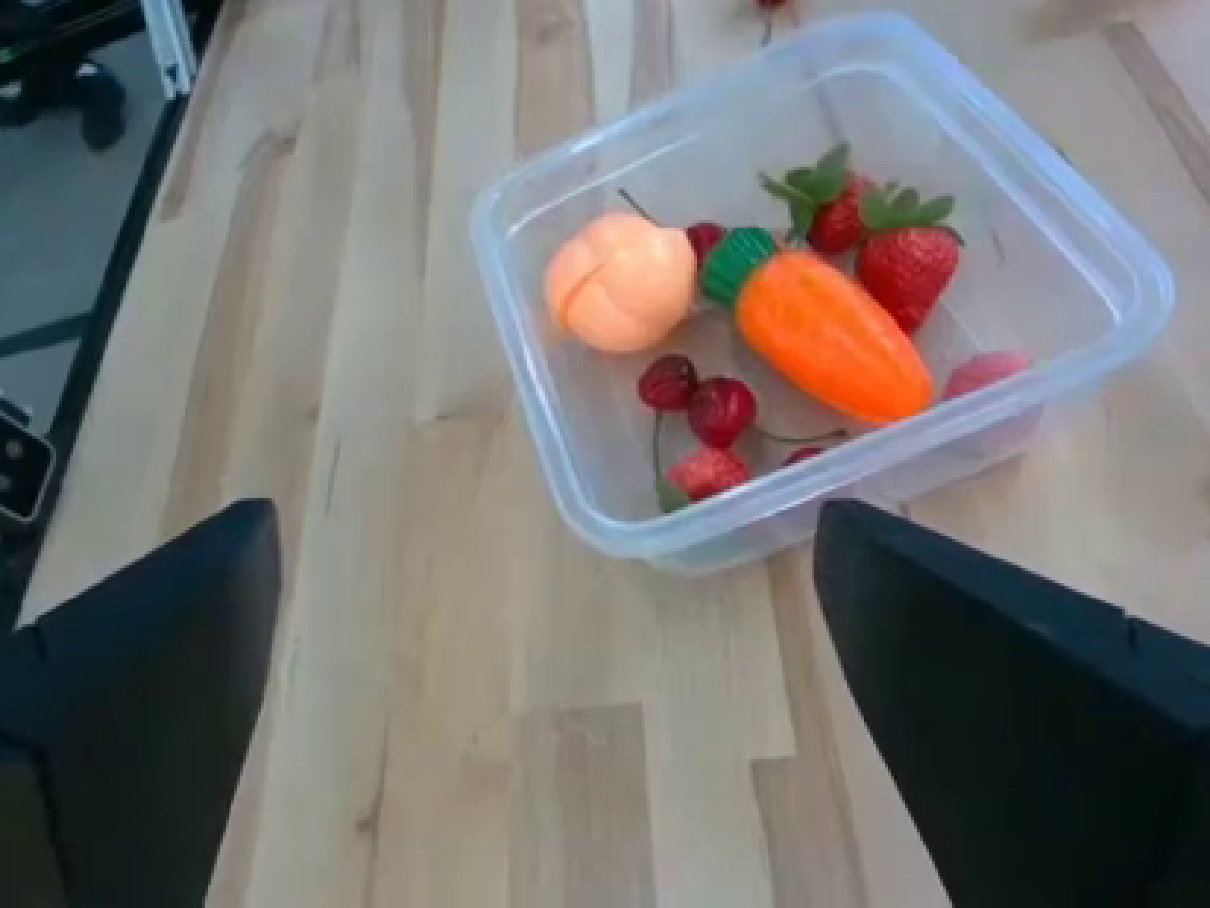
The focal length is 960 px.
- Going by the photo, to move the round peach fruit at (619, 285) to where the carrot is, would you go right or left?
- Right
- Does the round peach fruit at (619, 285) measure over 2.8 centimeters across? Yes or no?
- Yes
